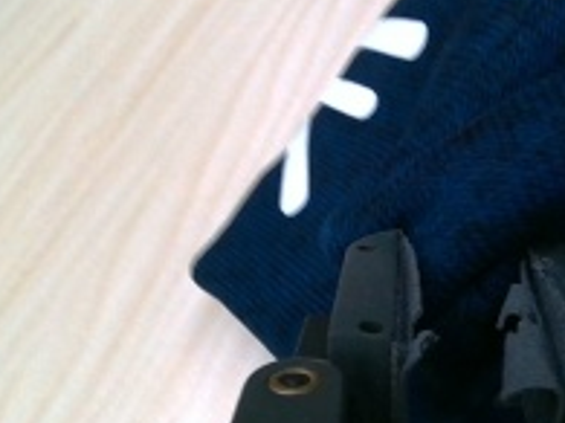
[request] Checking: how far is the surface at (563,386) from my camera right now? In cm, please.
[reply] Roughly 7.3 centimetres from the viewpoint.
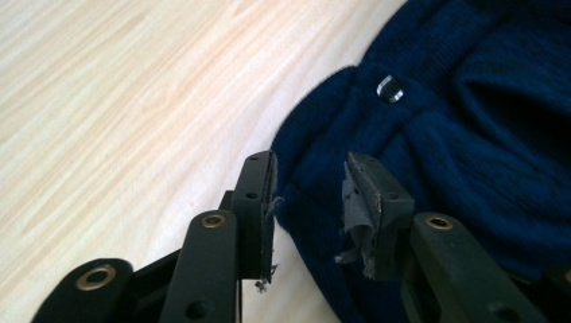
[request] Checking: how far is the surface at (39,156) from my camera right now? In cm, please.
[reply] Roughly 17.6 centimetres from the viewpoint.
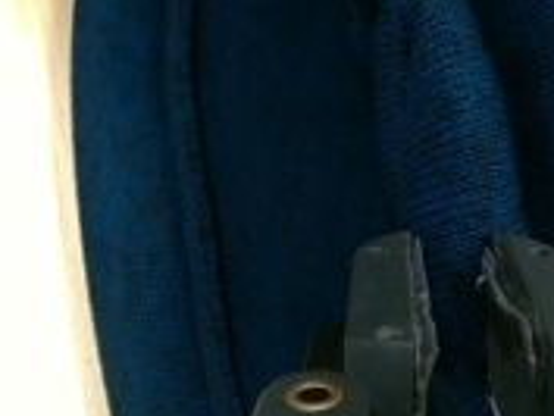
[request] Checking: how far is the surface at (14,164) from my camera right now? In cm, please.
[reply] Roughly 19.4 centimetres from the viewpoint.
